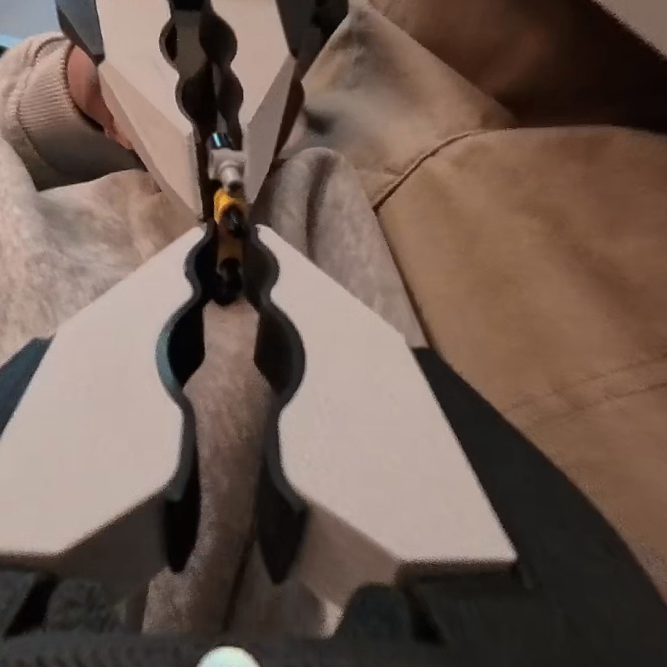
Estimate the distance between the camera and pixel (654,568). Round it. Reply in plain English.
From the lens, pixel (654,568) is about 0.16 m away.
Estimate the distance between the camera and pixel (513,27). Round it. Reply in plain English.
From the lens, pixel (513,27) is about 0.22 m away.
Estimate the distance between the camera and pixel (247,340). Round it. Reply in plain English.
From the lens, pixel (247,340) is about 0.18 m away.
Estimate the distance between the camera and pixel (313,665). Round it. Reply in plain English.
From the lens, pixel (313,665) is about 0.05 m away.
Estimate the distance between the camera and pixel (639,282). Round it. Reply in plain English.
From the lens, pixel (639,282) is about 0.16 m away.
